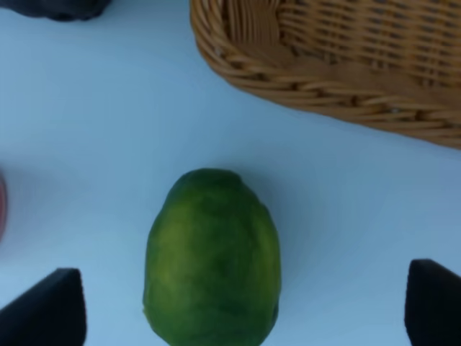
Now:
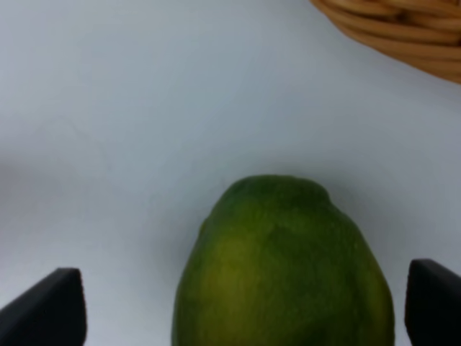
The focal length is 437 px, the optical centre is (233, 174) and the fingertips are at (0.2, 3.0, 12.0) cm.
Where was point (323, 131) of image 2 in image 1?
[245, 141]
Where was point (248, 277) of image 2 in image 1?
[186, 227]
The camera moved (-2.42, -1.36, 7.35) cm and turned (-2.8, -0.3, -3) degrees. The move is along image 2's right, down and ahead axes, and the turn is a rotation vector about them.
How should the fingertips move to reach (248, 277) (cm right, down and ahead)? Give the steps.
Same point in image 1: (186, 227)
Lens distortion: small
Without the rotation = (186, 227) rotated by (2.8, 0.3, 3) degrees = (186, 203)
Shift in y = 203 - 277 = -74 px
Pixels from centre = 203 - 174 = 29 px
Depth = (focal length * move down - pixels from centre * move ahead) / shift = (437 * (-1.36) - 29 * 7.35) / (-74) = (-594.32 - 213.15) / (-74) = -807.47 / (-74) = 10.9 cm
Right of the camera = (x - centre x) * depth / focal length = (248 - 233) * 10.9 / 437 = 0.4 cm
Down from the camera = (y - centre y) * depth / focal length = (277 - 174) * 10.9 / 437 = 2.6 cm
From the fingertips = (right, down, depth) - fingertips = (0.4, 2.6, 10.9) - (0.2, 3.0, 12.0) = (0.2, -0.4, -1.1) cm
Between the fingers? yes
